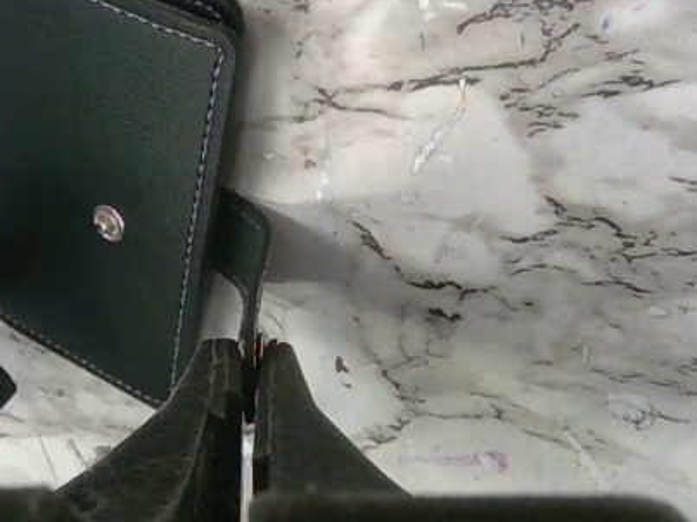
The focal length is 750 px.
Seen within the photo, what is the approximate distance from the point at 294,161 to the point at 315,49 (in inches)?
0.94

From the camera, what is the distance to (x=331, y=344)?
172 mm

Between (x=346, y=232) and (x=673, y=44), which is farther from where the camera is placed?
(x=346, y=232)

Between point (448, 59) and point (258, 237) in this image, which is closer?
point (448, 59)

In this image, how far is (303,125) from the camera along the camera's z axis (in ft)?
0.495

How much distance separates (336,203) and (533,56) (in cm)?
4.9

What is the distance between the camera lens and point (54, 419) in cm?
24.1

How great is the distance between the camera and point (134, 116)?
0.150 meters

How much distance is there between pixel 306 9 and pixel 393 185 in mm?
37

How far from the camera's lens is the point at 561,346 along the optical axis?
0.146 m

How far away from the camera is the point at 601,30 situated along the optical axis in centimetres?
12.0

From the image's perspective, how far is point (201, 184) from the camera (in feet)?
0.498

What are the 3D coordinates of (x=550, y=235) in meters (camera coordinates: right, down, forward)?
(0.036, -0.004, 0.138)

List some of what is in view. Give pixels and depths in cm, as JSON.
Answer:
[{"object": "card holder", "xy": [89, 225], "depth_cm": 16.9}]

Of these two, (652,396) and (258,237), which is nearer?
(652,396)

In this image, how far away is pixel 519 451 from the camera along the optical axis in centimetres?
16.1

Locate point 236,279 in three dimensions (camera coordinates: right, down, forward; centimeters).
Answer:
(-2.6, 0.4, 16.7)

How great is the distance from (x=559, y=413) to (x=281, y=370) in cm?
6.1
